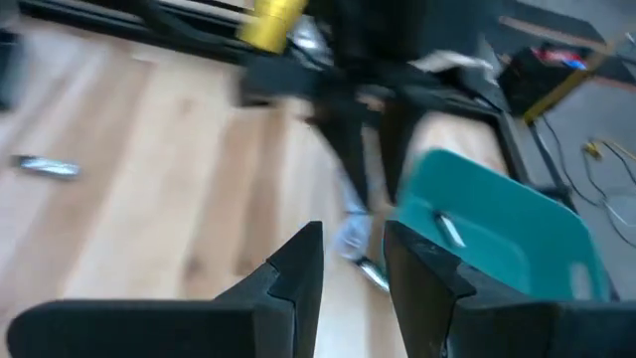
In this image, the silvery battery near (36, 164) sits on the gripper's left.
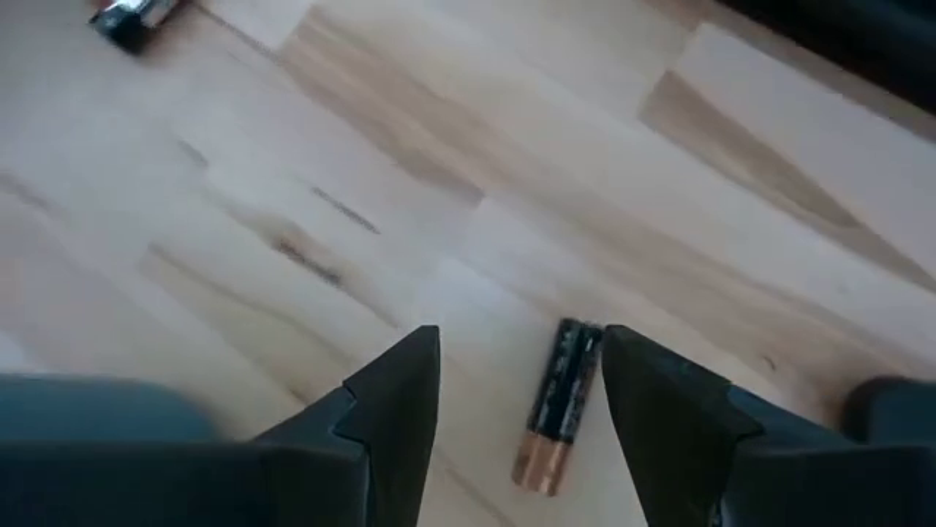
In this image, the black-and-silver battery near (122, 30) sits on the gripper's left.
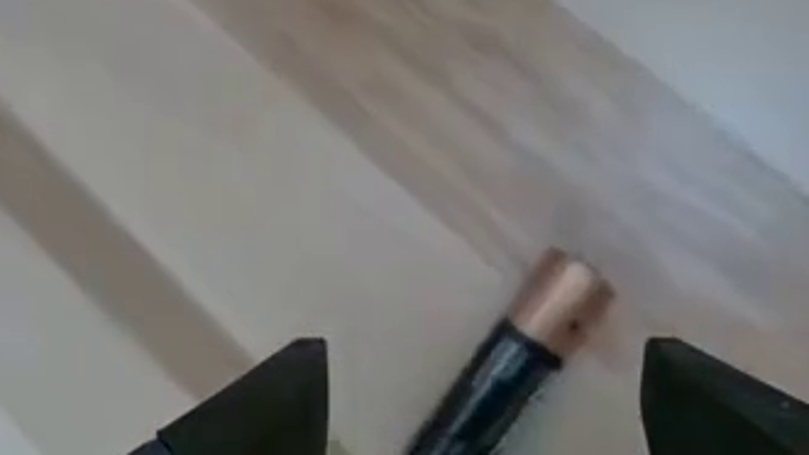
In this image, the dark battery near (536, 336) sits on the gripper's right.
